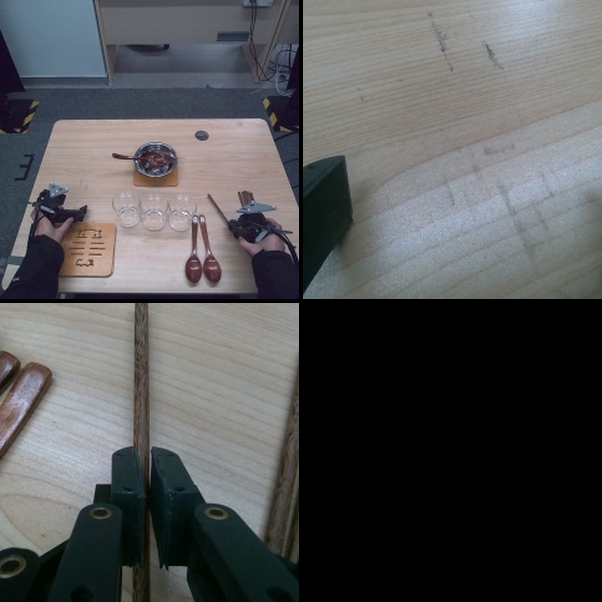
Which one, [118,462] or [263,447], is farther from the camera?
[263,447]

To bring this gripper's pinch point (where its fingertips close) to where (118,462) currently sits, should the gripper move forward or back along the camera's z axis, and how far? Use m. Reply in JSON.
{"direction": "back", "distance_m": 0.022}

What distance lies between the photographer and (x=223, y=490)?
4.90 inches

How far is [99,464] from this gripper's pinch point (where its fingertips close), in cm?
2.3

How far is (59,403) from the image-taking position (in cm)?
13.5

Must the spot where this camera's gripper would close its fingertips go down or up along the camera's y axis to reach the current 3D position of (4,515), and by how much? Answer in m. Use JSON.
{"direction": "down", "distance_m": 0.021}

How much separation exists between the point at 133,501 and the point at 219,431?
0.243ft

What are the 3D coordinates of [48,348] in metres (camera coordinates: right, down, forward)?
(-0.058, -0.059, 0.148)

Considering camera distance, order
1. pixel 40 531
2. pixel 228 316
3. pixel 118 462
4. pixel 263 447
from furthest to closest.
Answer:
pixel 228 316 > pixel 263 447 > pixel 40 531 > pixel 118 462

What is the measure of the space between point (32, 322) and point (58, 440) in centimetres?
8.1

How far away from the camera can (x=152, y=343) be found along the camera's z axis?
153mm

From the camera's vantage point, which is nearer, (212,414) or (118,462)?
(118,462)

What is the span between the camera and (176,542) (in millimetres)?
78

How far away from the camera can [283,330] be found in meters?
0.161

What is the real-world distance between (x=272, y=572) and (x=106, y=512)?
39 millimetres

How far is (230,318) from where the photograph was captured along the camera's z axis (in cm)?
16.3

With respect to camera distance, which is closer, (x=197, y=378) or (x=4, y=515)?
(x=4, y=515)

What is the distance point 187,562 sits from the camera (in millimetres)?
80

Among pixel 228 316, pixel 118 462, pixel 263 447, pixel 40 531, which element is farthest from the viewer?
pixel 228 316

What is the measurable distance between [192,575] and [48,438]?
9.0cm

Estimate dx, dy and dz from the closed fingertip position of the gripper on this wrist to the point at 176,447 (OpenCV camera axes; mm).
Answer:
(16, -9, 18)

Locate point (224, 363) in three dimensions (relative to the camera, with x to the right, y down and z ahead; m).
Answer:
(0.040, -0.048, 0.151)

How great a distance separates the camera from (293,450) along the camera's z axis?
12.7cm

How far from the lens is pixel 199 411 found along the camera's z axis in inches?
5.45

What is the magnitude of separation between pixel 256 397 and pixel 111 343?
3.26 inches

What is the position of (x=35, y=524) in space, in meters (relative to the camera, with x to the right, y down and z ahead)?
(-0.050, 0.031, 0.113)

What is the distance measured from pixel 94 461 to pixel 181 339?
86 millimetres
